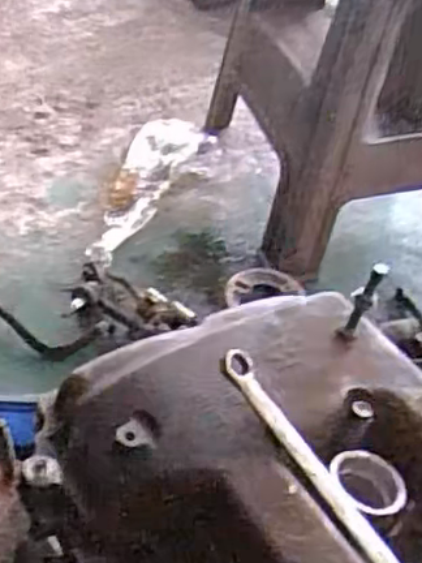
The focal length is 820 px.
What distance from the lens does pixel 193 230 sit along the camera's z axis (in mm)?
1483

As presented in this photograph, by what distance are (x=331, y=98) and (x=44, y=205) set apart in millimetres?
534

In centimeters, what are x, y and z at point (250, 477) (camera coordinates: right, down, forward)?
(1.8, 9.2, 39.1)

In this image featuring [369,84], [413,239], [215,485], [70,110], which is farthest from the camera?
[70,110]

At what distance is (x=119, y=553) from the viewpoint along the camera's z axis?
0.411 metres

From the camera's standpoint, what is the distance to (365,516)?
40.4 centimetres

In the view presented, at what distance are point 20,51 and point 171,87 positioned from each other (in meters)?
0.380

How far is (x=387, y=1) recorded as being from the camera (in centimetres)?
119.1

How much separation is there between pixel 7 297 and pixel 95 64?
75.4 cm

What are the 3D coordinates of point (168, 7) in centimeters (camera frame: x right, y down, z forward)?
(-10.8, -68.3, 203.7)

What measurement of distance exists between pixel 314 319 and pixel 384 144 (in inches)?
35.12

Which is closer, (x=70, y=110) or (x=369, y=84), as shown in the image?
(x=369, y=84)

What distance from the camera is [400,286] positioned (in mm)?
1431

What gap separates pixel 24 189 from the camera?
59.23 inches

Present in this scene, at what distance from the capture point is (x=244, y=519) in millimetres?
382

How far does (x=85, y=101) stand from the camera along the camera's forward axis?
174.0 cm

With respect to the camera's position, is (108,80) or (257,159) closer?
(257,159)

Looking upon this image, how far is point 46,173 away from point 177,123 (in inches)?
11.96

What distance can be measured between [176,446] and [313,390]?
7.8 centimetres

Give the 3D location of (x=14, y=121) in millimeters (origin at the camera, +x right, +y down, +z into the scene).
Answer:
(-402, -327, 1641)

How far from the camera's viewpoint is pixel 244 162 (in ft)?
5.259

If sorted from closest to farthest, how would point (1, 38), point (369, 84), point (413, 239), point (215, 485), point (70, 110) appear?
point (215, 485)
point (369, 84)
point (413, 239)
point (70, 110)
point (1, 38)
